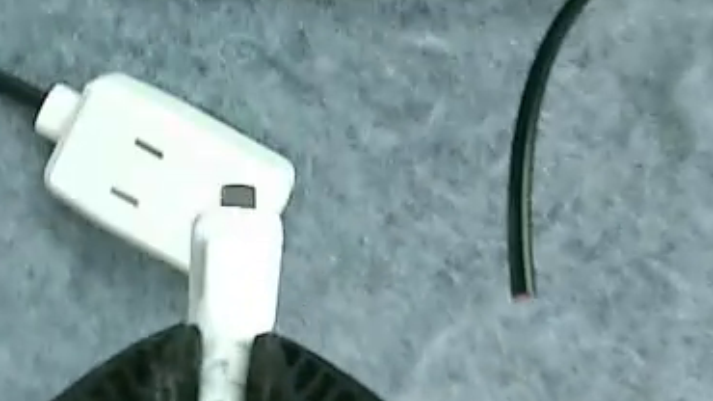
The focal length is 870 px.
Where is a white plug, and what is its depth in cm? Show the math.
Location: (145, 160)
Edges: (120, 237), (191, 106)
Size in pixels = sqrt((191 - 120)^2 + (237 - 106)^2) = 149 px
Physical size: about 3.2 cm
Distance from the camera = focal length * physical size / size in pixels = 870 * 3.2 / 149 = 18.7 cm
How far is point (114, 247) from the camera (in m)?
0.222
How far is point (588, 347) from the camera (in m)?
0.225
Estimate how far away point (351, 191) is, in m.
0.219
